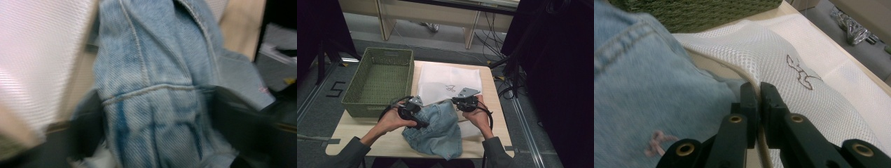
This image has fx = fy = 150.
1. Need the closer of the spot at (700, 29) and the spot at (821, 52) to the camera.
spot at (700, 29)
2. Need the closer of the spot at (836, 26) and the spot at (844, 147) to the camera.
spot at (844, 147)
3. What's the distance from my viewpoint to the spot at (861, 95)? (Unit: cm) A rough figure will do. Just the number.
32
4. From the camera, how far is the spot at (841, 87)? (Unit: cm) A rough figure will do. Just the number.
32
5. What distance separates the spot at (869, 109) from the camera? (Unit: cm) A rough figure will do. Just the number.
31
